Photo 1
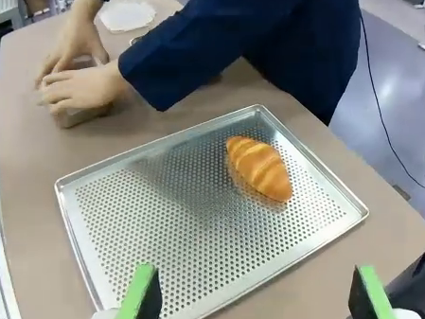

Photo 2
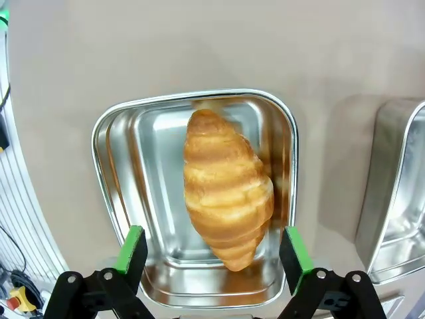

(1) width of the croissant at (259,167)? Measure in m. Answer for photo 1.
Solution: 0.065 m
